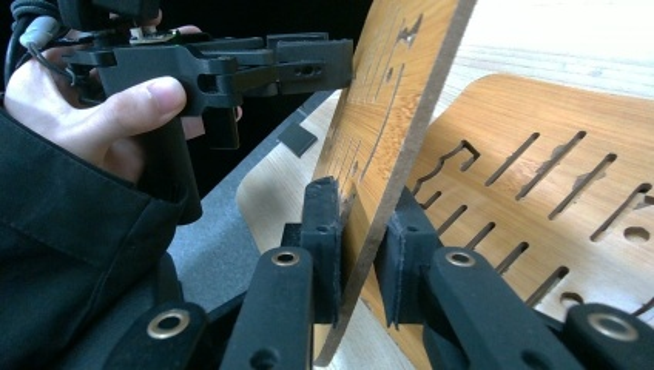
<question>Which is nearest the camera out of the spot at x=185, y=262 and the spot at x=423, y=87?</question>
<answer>The spot at x=423, y=87</answer>
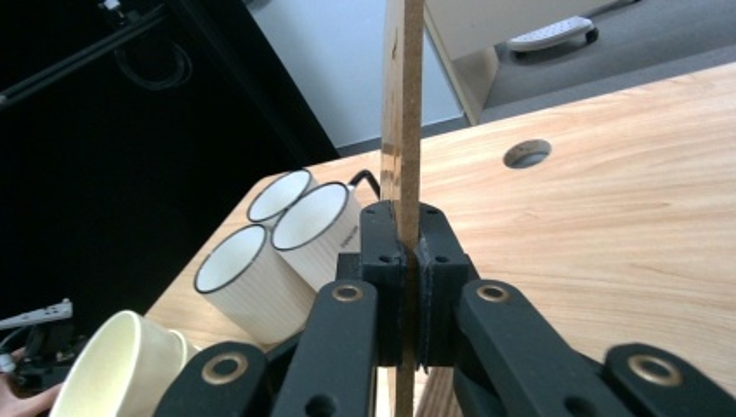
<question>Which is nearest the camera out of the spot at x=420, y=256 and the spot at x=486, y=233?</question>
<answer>The spot at x=420, y=256</answer>
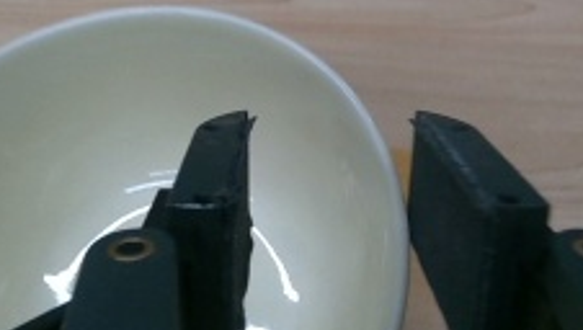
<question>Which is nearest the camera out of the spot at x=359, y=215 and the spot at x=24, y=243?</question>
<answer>The spot at x=359, y=215</answer>
